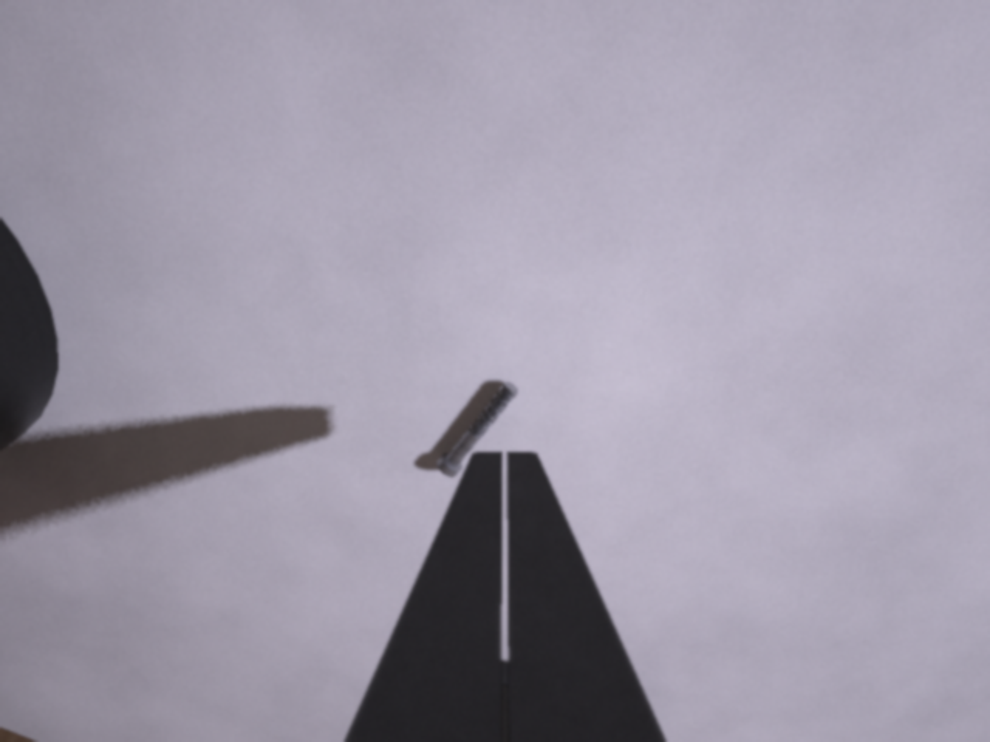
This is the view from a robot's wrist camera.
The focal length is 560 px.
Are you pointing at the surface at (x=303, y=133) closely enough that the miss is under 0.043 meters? Nope
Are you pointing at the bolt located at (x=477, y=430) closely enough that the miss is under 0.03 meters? Yep
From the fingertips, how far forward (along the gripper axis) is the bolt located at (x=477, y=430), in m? 0.03
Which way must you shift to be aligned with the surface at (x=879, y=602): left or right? right
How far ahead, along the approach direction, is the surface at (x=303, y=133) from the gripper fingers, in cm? 3
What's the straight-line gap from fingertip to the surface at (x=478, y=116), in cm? 7
